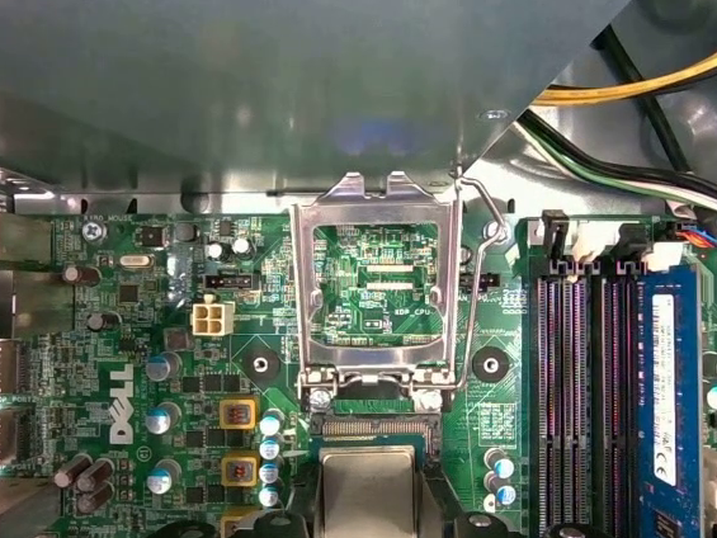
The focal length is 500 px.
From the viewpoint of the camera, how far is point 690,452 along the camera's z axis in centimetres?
13.3

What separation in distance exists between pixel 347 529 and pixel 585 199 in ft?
0.443

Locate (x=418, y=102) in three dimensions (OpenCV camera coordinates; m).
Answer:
(0.011, -0.031, 0.093)

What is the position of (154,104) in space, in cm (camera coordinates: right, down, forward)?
(-3.8, -3.1, 9.4)

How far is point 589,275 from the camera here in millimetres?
162

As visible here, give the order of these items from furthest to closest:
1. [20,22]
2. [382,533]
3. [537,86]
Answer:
[382,533], [537,86], [20,22]

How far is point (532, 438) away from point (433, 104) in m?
0.116

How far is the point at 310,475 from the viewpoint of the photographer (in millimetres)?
146

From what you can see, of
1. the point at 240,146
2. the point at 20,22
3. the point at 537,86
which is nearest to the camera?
the point at 20,22

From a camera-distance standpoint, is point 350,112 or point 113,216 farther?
point 113,216

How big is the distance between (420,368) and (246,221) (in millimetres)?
74

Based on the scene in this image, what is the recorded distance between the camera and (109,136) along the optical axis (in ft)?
0.364

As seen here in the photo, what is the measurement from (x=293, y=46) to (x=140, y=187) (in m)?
0.109

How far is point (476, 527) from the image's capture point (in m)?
0.107

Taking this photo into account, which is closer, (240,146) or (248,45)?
(248,45)

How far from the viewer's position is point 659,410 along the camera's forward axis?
0.145m

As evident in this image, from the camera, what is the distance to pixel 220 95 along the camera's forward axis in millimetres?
90

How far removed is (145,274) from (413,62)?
0.121 m

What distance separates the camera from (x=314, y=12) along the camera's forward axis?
0.209ft

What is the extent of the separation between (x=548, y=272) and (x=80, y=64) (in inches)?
5.19

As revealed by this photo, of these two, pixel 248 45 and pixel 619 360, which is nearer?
pixel 248 45

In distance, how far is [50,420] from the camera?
6.26 inches

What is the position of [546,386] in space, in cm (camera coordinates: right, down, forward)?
(6.0, 3.7, 16.0)
